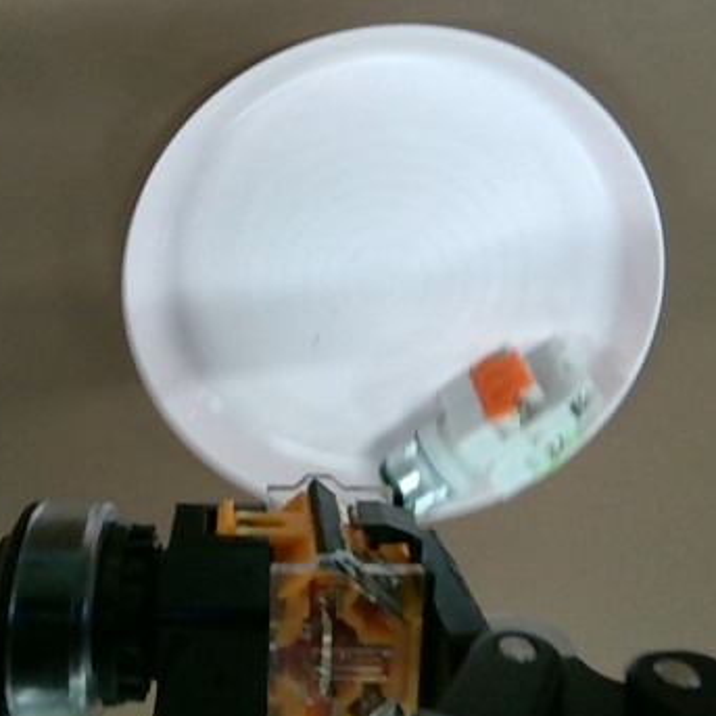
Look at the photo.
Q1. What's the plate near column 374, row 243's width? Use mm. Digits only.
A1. 186

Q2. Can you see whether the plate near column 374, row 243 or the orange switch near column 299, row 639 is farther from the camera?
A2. plate

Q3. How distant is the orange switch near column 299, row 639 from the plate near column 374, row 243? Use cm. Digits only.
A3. 17.8

